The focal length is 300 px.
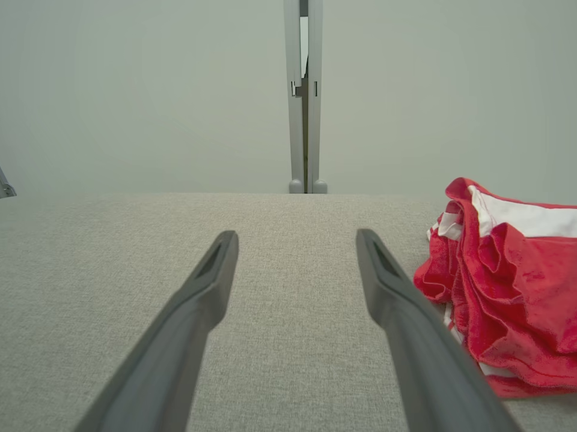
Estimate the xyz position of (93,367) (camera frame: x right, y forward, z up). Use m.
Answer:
(-0.152, 0.223, -0.118)

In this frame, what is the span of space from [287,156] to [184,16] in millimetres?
420

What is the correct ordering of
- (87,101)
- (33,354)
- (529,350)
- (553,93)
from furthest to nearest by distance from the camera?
(87,101) → (553,93) → (33,354) → (529,350)

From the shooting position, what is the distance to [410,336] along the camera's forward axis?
7.0 cm

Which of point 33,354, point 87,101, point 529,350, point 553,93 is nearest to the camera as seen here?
point 529,350

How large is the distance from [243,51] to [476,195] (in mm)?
670

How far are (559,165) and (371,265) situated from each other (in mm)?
949

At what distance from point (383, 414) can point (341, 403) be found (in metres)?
0.028

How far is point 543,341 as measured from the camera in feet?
0.630

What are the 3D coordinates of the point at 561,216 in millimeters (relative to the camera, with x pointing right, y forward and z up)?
(229, 244, -1)

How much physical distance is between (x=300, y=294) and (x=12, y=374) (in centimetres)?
24.2

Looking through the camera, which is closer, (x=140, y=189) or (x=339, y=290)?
(x=339, y=290)

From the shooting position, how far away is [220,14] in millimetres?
678

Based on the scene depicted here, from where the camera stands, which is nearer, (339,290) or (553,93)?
(339,290)

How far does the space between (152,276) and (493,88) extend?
815 mm

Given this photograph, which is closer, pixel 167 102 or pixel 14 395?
pixel 14 395

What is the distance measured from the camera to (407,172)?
0.810m

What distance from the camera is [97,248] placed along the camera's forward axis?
0.354 meters

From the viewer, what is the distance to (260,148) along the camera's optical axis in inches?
32.61

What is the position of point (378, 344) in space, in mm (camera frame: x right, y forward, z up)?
(70, 233, -101)

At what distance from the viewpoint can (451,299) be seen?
24.6 cm

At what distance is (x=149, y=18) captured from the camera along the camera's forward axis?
694 millimetres

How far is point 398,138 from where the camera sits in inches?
30.28
